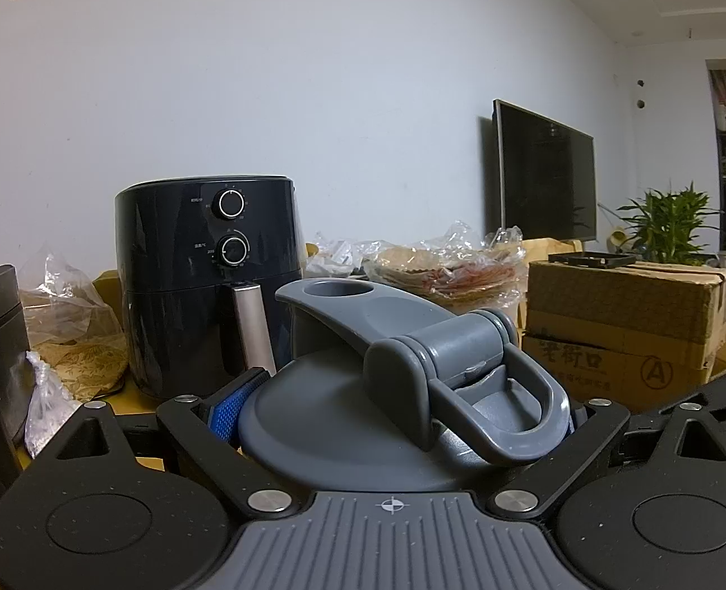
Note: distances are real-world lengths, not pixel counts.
[request] Checking: how far is the point at (334,23) from the point at (571,333)? Reply in plain English.
[reply] My estimate is 103.6 cm.
[request] what is distance between the point at (421,178) and the point at (121,448)
Reply in plain English.
[reply] The distance is about 128.5 cm.
[request] Which sits in front relative to the camera, the point at (121,448) or the point at (602,74)? Reply in plain English.
[reply] The point at (121,448), by the look of it.
[request] How far is the point at (175,331) from where the picture was taken? Reply in plain English.
[reply] Looks like 46.4 cm.
[request] Where along the depth axis is the point at (101,442), counting from the camera? Reply in plain English.
[reply] About 8.3 cm.
[request] Measure the straight-line distance from the point at (101,442) to the point at (175,331). Reply in plain English.
[reply] Roughly 41.4 cm in a straight line.
[request] What's the range from the camera to the point at (571,333)? Reply in plain English.
[reply] Around 43.3 cm.
